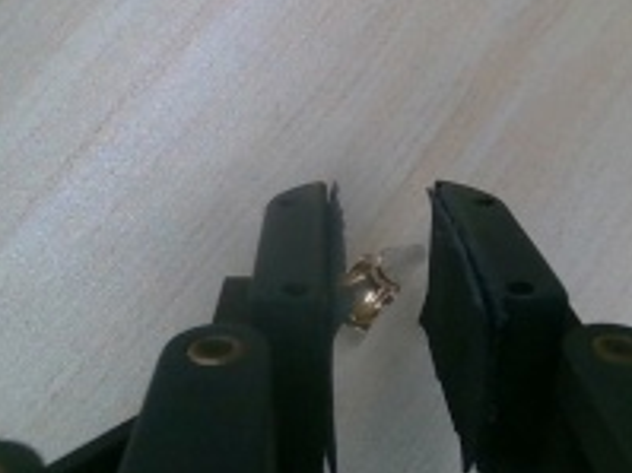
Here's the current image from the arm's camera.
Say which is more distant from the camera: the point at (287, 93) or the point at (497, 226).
The point at (287, 93).
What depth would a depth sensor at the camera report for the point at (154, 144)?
About 4.7 inches.
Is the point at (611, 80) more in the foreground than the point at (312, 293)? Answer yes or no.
No.
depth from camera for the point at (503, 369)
About 3.0 inches.
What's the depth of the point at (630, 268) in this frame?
About 5.2 inches.
